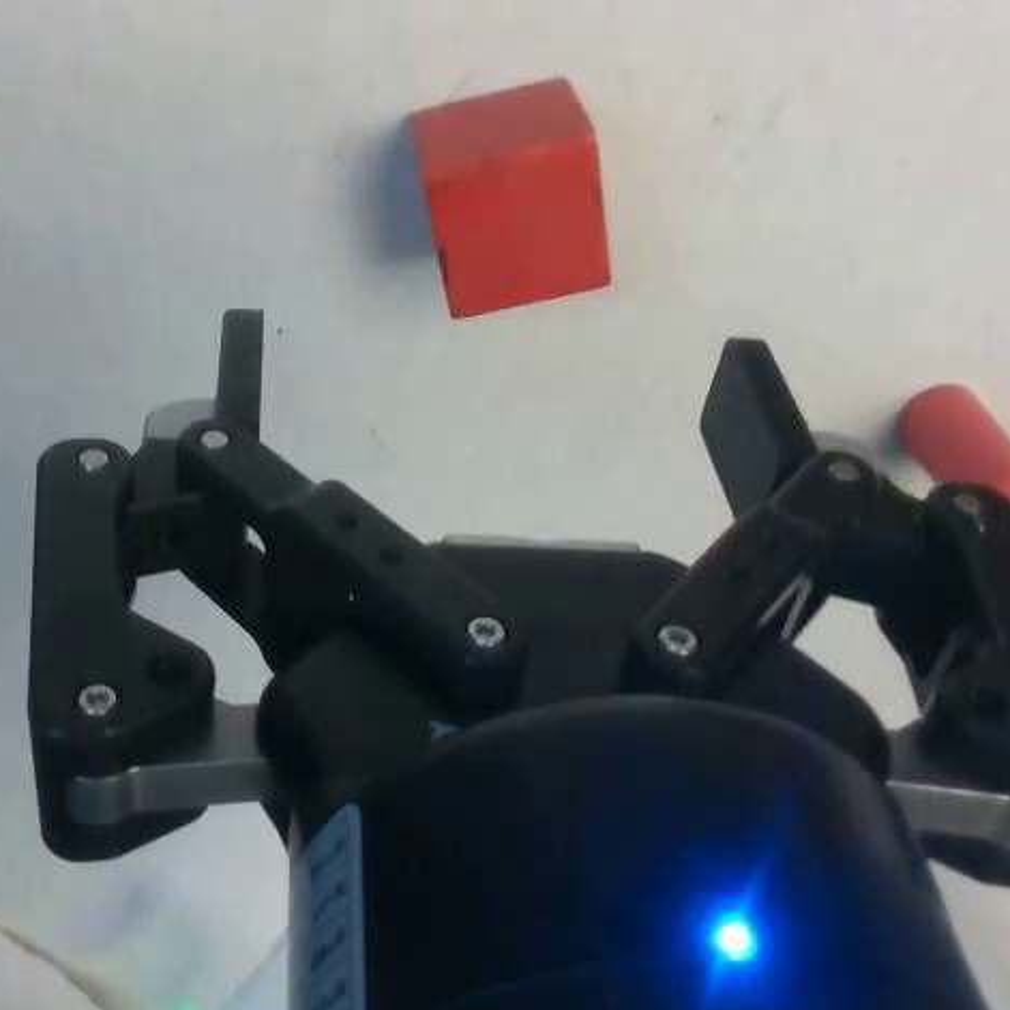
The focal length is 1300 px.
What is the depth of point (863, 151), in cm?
41.8
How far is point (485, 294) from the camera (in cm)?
38.9
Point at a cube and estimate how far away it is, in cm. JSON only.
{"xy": [507, 196], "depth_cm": 37.1}
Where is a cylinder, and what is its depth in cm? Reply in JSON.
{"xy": [953, 438], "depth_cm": 45.4}
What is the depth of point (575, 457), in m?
0.484
